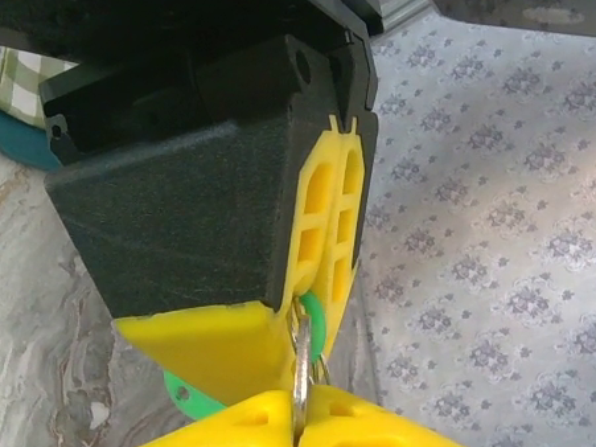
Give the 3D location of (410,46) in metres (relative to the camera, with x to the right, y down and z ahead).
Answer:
(0.182, -0.287, 0.840)

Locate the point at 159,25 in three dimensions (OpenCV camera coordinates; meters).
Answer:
(-0.023, -0.033, 0.085)

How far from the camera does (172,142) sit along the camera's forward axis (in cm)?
9.4

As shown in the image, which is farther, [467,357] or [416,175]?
[416,175]

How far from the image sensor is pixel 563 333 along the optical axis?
0.626 m

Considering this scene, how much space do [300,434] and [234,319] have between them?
2.6 cm

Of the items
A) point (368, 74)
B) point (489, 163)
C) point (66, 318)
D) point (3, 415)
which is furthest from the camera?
point (489, 163)

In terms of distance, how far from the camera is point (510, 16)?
0.093 metres

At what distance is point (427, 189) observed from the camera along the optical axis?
778 mm

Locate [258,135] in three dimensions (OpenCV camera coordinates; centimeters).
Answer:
(-0.7, -1.5, 8.6)

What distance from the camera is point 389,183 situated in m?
0.826

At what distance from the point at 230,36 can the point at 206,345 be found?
0.058 meters

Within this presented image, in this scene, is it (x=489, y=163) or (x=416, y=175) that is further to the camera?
(x=416, y=175)

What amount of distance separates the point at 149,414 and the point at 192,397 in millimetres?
390

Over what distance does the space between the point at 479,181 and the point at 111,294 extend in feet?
2.267

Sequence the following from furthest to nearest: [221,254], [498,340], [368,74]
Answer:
[498,340]
[368,74]
[221,254]

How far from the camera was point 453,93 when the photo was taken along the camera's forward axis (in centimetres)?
77.6

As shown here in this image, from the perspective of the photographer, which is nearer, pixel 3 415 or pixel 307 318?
pixel 307 318

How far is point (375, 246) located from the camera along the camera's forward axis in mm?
820

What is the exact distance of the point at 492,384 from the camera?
0.670 metres

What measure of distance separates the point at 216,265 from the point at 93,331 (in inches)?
16.24

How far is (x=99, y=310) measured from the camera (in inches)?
18.44

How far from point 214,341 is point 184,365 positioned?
0.013 meters
